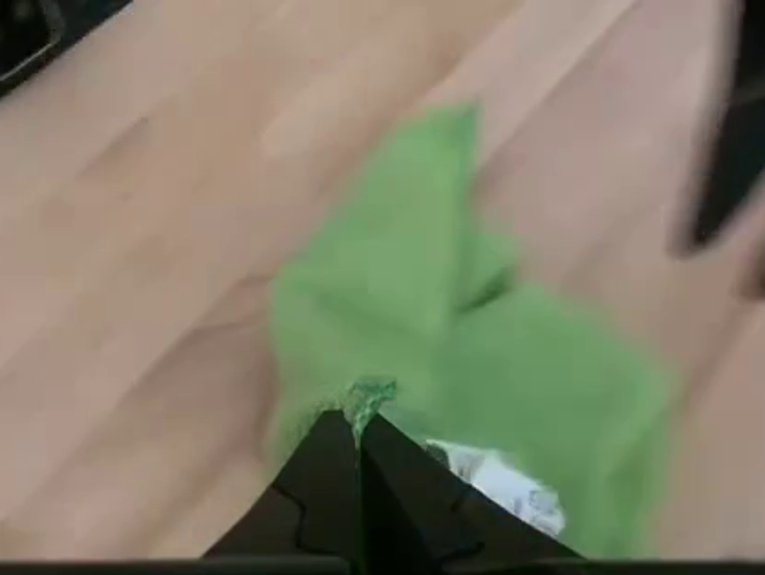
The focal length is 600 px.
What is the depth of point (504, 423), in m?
0.248
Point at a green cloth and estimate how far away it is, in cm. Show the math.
Pixel: (409, 310)
Opposite edges: (291, 261), (660, 370)
Span in the image = √((660 - 291)² + (370 - 261)²) = 385 px
Physical span ≈ 17.2 cm
Distance from the camera = focal length · physical span / span in the image = 600 · 17.2 / 385 = 26.8 cm
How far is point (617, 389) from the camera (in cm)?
25.8
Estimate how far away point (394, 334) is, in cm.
24.6
